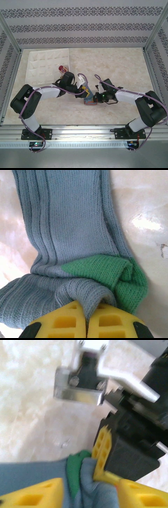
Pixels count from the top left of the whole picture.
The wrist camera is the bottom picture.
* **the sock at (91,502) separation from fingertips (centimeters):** 6.8
